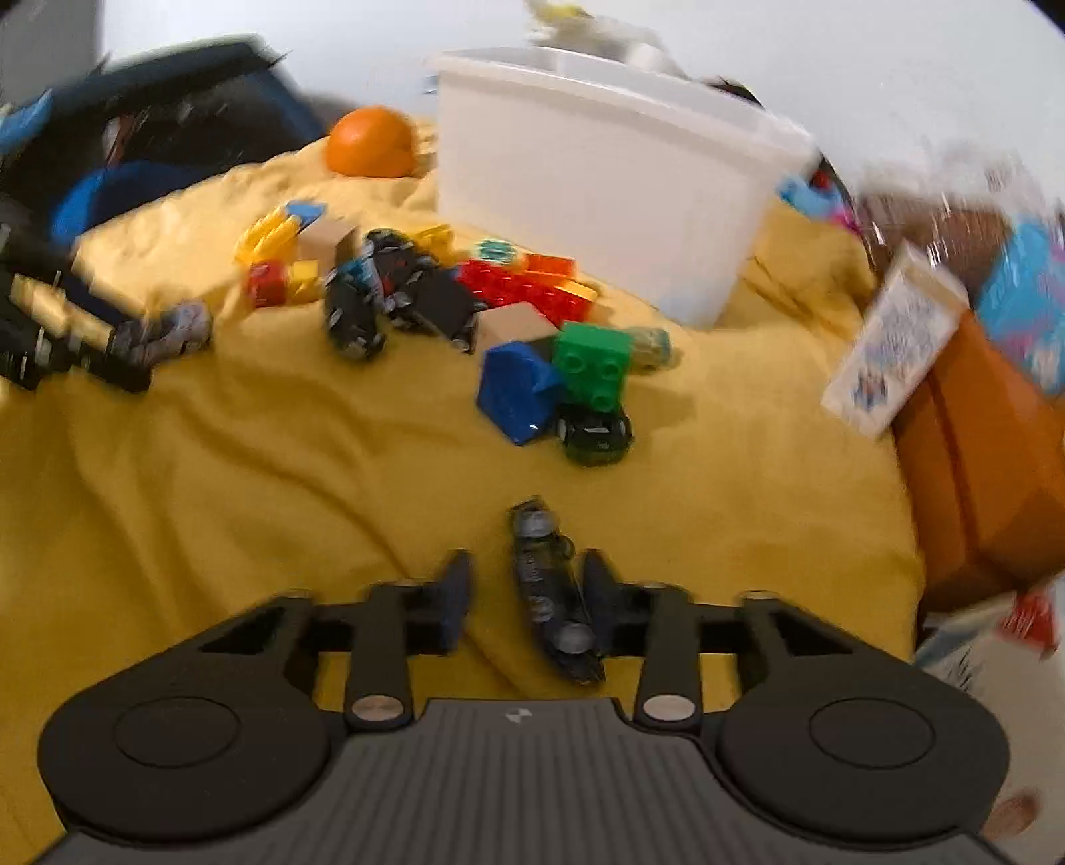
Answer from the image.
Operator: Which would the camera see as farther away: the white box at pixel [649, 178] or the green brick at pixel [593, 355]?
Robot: The white box.
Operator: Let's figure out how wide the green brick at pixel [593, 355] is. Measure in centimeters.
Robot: 3.1 cm.
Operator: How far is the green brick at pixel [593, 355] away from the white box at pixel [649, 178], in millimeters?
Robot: 139 mm.
